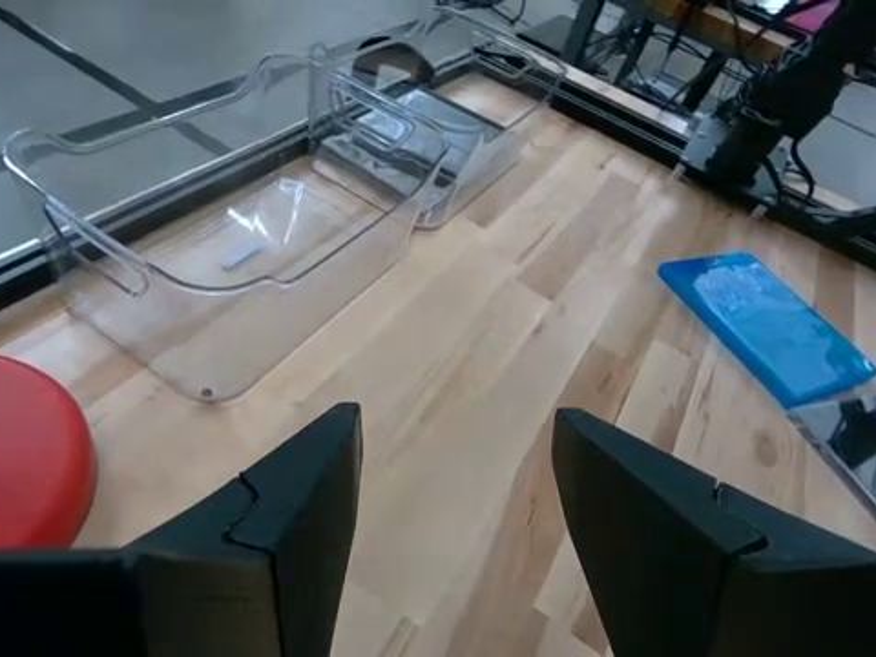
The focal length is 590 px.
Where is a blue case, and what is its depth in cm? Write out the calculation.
Pixel: (794, 349)
Endpoints: (702, 258), (837, 394)
Size in the image = sqrt((837 - 702)^2 + (394 - 258)^2) = 192 px
Physical size: about 17.5 cm
Distance = focal length * physical size / size in the image = 590 * 17.5 / 192 = 53.8 cm
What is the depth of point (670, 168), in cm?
77.3
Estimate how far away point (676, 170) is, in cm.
76.3
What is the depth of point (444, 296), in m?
0.485
